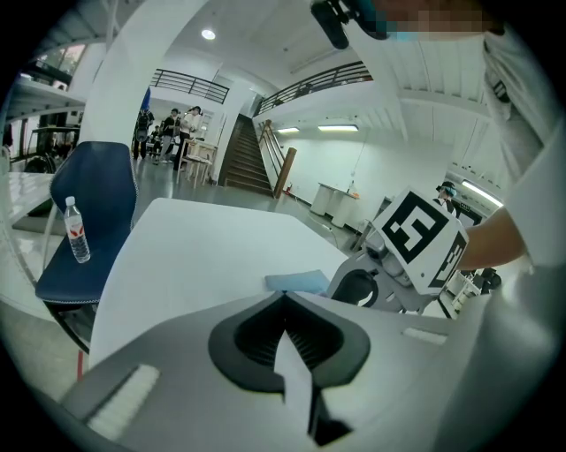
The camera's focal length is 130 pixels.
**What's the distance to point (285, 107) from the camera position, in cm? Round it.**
Its depth is about 314cm.

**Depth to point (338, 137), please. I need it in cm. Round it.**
About 304cm from the camera.

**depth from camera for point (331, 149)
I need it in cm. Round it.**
Estimated at 322cm.

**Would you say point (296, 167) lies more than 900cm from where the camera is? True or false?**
False.

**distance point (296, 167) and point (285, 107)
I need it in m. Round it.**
Approximately 1.89m.

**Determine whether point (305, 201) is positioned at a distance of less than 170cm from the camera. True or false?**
False.

